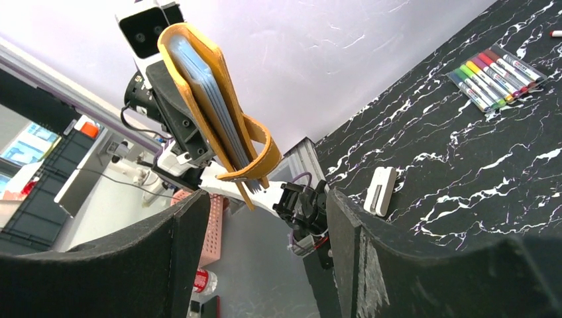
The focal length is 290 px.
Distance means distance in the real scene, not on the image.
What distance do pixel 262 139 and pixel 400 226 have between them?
46.0 centimetres

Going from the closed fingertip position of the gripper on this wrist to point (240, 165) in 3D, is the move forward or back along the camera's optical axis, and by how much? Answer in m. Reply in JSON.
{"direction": "forward", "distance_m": 0.024}

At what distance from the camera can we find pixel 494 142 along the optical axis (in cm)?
49.8

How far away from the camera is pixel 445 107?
603mm

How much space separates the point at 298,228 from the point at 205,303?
0.392 m

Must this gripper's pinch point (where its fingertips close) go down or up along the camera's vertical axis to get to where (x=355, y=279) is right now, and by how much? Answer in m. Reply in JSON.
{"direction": "down", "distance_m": 0.021}

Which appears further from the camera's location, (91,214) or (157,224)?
(91,214)

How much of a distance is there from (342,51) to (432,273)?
750 mm

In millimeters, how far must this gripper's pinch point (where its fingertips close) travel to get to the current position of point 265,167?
20

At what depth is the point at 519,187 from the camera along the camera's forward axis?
43.7 cm

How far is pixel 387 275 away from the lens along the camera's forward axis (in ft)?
0.220

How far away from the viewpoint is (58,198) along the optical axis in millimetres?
761

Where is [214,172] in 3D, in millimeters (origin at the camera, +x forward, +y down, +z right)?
(629, 23, -147)

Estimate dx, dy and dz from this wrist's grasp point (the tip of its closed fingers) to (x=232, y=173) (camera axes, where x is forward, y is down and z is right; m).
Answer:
(0.019, -0.011, -0.021)

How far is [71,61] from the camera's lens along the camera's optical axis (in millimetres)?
635

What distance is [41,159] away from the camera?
2564 millimetres

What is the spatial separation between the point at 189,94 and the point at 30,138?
11.473ft

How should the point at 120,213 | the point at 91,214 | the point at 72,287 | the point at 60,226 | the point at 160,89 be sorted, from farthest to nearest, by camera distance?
the point at 120,213 → the point at 91,214 → the point at 60,226 → the point at 160,89 → the point at 72,287

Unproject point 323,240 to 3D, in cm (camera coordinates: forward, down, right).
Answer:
(63.5, 17.4, 9.2)

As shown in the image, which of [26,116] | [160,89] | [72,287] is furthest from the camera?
[26,116]

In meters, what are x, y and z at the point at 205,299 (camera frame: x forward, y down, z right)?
(0.804, 0.388, -0.213)

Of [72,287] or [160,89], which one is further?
[160,89]

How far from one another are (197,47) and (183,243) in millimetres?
106

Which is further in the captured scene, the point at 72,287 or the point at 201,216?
the point at 201,216

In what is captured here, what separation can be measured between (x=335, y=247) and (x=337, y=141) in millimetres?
674

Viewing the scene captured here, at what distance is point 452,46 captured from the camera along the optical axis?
67.7 centimetres

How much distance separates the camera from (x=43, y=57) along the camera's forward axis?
0.622 meters
